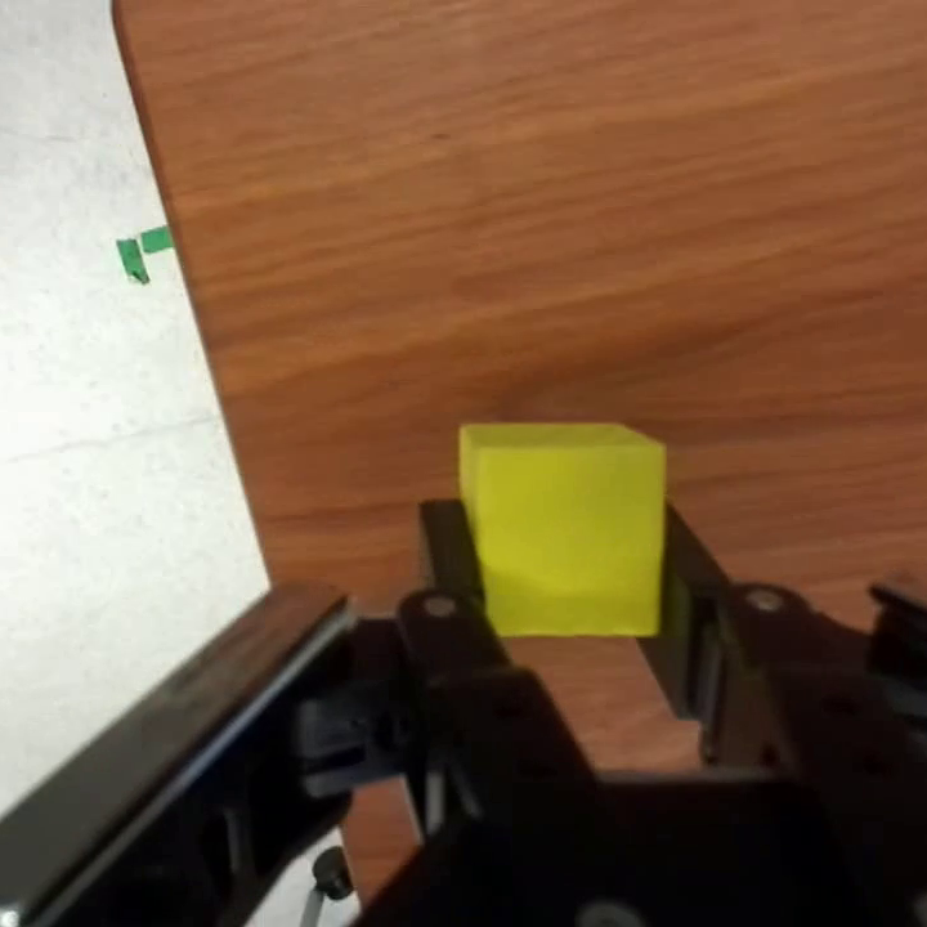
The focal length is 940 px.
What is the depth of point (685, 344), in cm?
24.5
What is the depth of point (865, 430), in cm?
24.6
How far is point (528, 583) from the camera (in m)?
0.151
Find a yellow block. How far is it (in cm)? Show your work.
Position in the image: (563, 480)
Endpoints: (471, 529), (663, 529)
Apparent size = 663 - 471 = 192 px
True size ~ 3.1 cm
Distance from the camera = focal length * true size / apparent size = 940 * 3.1 / 192 = 15.2 cm
